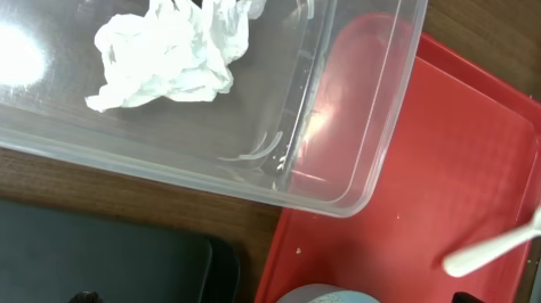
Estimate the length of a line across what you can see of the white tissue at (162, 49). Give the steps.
Actual span ~ 8.8 cm
Edges: (96, 46), (243, 53)
Span in the image = sqrt((243 - 96)**2 + (53 - 46)**2) = 147 px
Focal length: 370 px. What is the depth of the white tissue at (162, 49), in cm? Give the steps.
Depth = focal length * actual span / span in the image = 370 * 8.8 / 147 = 22.1 cm
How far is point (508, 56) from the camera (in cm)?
37.9
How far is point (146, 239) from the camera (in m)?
0.257
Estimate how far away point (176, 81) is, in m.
0.221
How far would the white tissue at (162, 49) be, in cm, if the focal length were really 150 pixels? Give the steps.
Depth = focal length * actual span / span in the image = 150 * 8.8 / 147 = 9.0 cm
